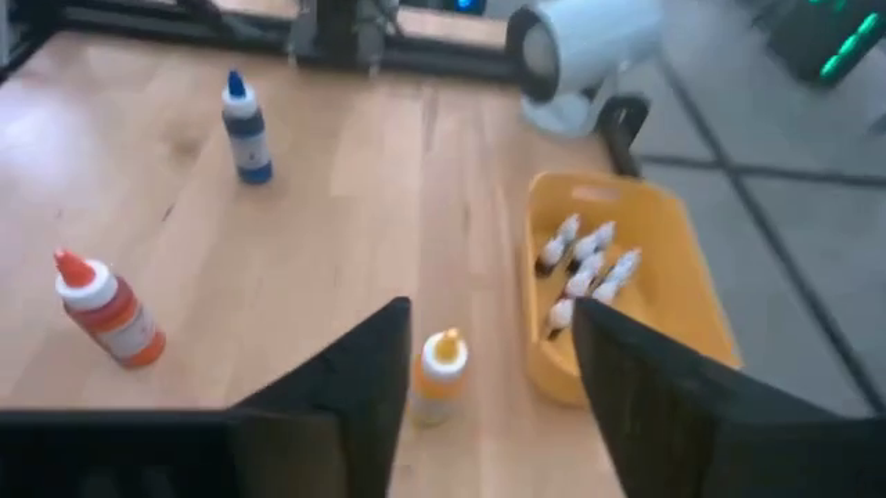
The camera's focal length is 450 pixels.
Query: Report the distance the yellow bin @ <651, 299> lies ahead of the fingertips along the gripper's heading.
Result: 27.7 cm
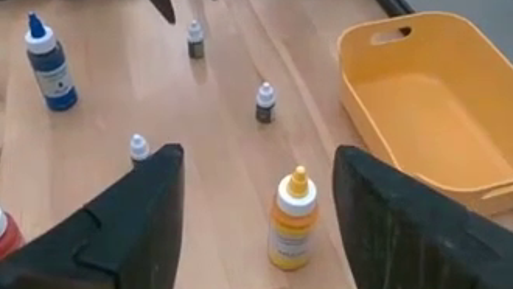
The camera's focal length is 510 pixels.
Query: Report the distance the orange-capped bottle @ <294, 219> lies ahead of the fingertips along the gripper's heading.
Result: 20.8 cm
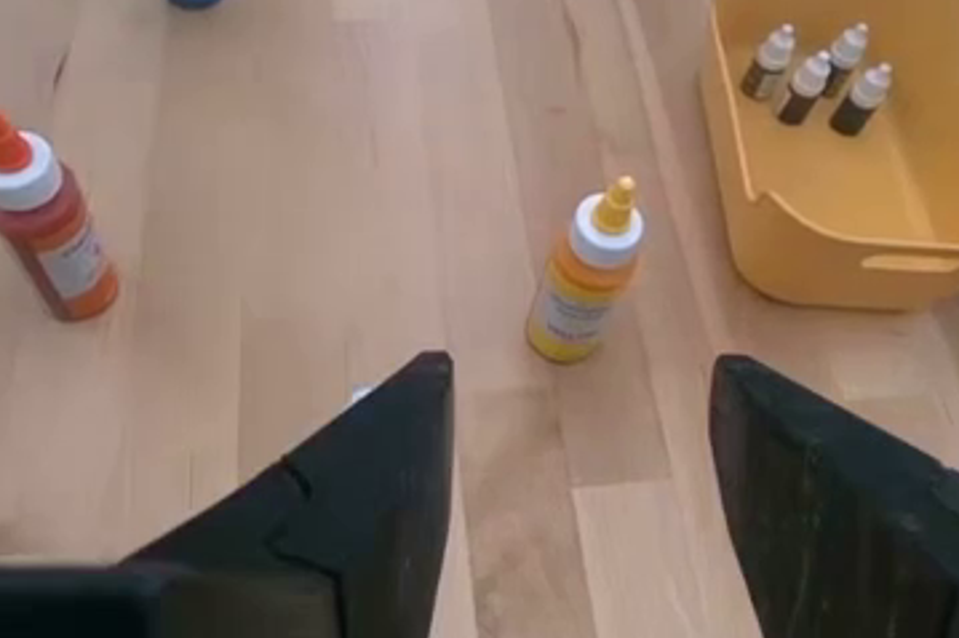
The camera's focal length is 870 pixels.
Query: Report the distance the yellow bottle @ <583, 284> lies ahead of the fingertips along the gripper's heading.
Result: 22.8 cm
